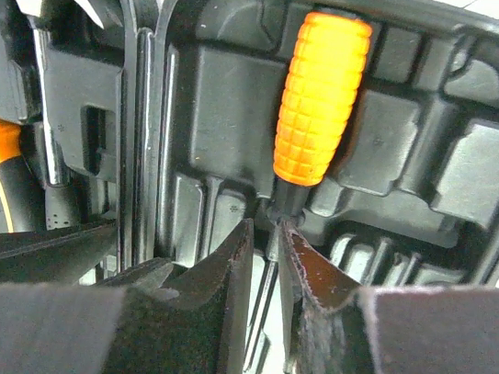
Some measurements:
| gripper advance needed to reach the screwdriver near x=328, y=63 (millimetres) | 27 |
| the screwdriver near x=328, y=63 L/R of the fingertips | right |
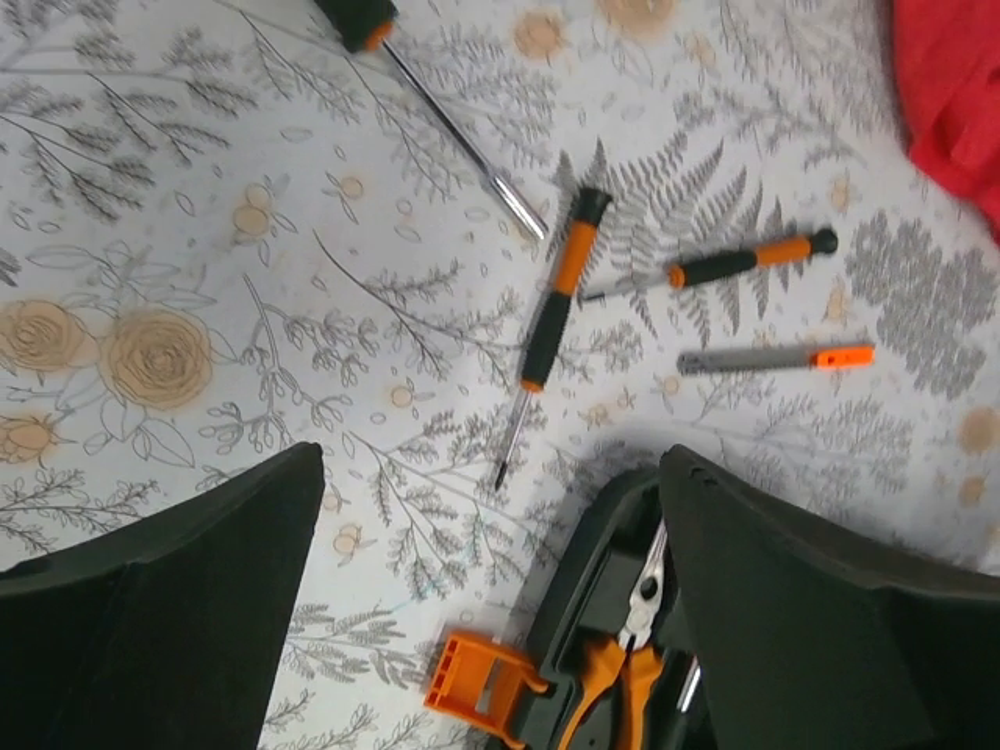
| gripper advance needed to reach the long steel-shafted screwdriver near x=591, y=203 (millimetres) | 151 |
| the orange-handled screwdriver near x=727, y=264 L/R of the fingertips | right |
